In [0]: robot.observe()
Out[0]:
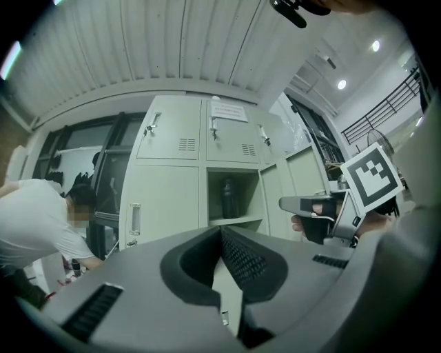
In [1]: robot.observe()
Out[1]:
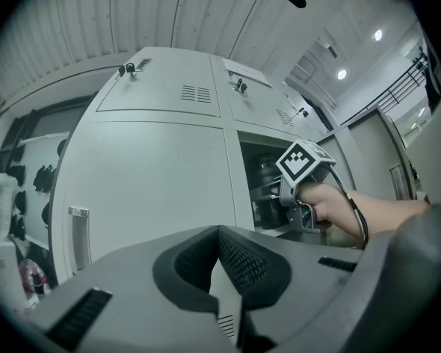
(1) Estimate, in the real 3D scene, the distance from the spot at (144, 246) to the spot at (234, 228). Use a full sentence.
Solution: The spot at (234, 228) lies at a distance from the spot at (144, 246) of about 7.7 cm.
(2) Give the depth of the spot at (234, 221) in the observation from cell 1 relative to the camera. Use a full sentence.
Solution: The spot at (234, 221) in the observation from cell 1 lies at roughly 16.4 cm from the camera.
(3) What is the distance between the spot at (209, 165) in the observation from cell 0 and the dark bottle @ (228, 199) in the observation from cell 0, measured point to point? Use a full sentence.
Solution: Measured in 3D, the distance from the spot at (209, 165) in the observation from cell 0 to the dark bottle @ (228, 199) in the observation from cell 0 is 18.1 cm.
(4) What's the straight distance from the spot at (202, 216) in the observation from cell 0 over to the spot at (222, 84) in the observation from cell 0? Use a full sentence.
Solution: The straight-line distance between the spot at (202, 216) in the observation from cell 0 and the spot at (222, 84) in the observation from cell 0 is 185.9 cm.
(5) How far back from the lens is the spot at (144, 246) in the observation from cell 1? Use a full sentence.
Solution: The estimated depth of the spot at (144, 246) in the observation from cell 1 from the camera is 6.2 cm.
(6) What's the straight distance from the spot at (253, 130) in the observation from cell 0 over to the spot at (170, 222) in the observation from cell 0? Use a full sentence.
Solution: The distance of the spot at (253, 130) in the observation from cell 0 from the spot at (170, 222) in the observation from cell 0 is about 62.0 cm.
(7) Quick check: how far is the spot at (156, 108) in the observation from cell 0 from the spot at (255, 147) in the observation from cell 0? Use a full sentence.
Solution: As the crow flies, the spot at (156, 108) in the observation from cell 0 to the spot at (255, 147) in the observation from cell 0 is 60.2 cm.
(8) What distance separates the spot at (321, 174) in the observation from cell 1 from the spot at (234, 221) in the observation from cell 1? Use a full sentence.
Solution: The distance of the spot at (321, 174) in the observation from cell 1 from the spot at (234, 221) in the observation from cell 1 is about 20.5 cm.
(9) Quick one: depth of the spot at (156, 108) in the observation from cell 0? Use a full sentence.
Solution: The image puts the spot at (156, 108) in the observation from cell 0 at a depth of 47.5 cm.
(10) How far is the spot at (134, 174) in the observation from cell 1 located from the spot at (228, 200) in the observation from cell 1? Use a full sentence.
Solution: Measured in 3D, the distance from the spot at (134, 174) in the observation from cell 1 to the spot at (228, 200) in the observation from cell 1 is 14.3 cm.
